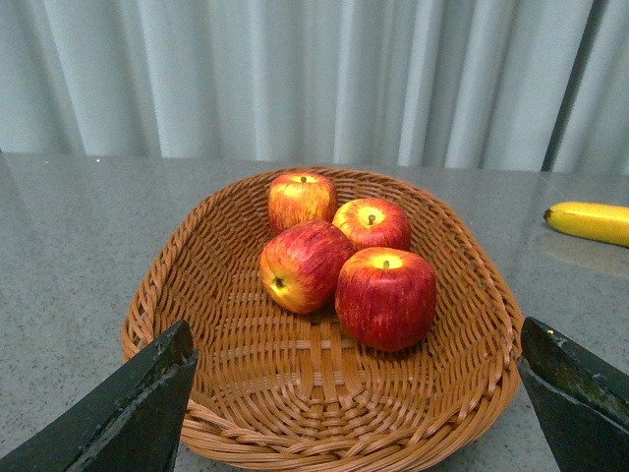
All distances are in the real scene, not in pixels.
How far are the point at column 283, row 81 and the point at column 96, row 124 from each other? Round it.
33 cm.

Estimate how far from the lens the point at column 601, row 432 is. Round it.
7 cm.

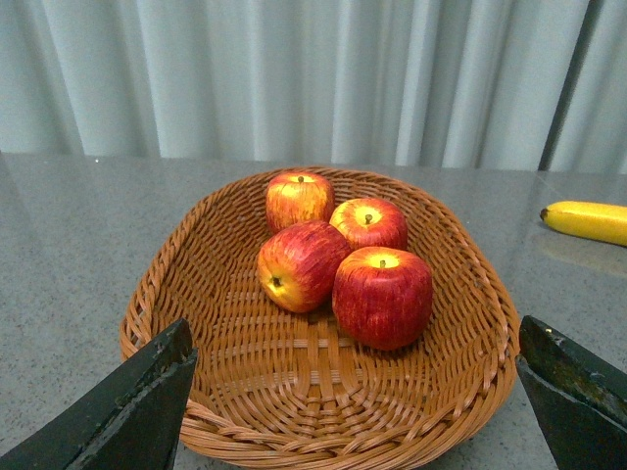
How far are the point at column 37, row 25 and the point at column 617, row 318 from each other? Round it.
87 cm.

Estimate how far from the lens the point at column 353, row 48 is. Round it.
59 cm.

